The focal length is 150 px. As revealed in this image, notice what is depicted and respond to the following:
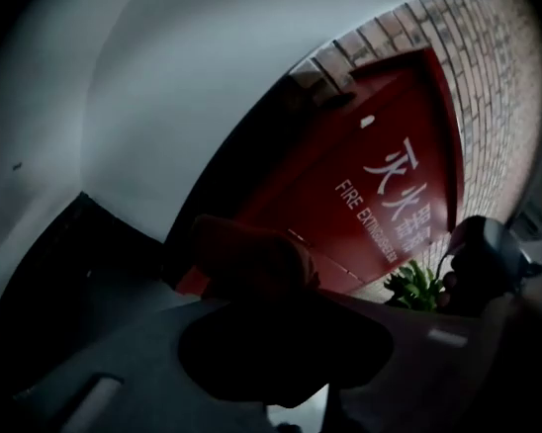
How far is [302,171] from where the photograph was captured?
13.8 cm

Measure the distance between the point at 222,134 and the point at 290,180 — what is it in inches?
3.28

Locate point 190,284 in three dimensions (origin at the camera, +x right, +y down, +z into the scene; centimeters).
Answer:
(-18.0, 14.9, 29.6)

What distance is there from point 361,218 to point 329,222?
0.143ft

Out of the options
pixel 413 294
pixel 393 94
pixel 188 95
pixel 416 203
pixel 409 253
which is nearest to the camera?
pixel 393 94

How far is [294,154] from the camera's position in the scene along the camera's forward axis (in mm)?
138

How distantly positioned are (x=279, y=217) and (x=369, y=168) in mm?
114

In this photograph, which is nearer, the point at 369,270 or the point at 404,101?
the point at 404,101

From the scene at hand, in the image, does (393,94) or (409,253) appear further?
(409,253)

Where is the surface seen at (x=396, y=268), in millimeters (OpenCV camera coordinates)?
(277, 118, 257)

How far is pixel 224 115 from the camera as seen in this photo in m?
0.125

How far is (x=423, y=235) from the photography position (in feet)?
0.632

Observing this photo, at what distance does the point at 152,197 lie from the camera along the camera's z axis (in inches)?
7.20

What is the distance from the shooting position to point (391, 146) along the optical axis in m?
0.114

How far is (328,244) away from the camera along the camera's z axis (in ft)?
0.668

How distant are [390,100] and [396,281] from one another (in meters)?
0.805

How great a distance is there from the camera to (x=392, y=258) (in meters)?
0.231

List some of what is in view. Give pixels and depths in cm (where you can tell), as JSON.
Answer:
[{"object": "rust-coloured cloth", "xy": [248, 254], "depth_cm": 9.2}, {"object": "red fire extinguisher box", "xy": [386, 201], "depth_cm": 15.3}, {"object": "brick wall", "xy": [483, 57]}]
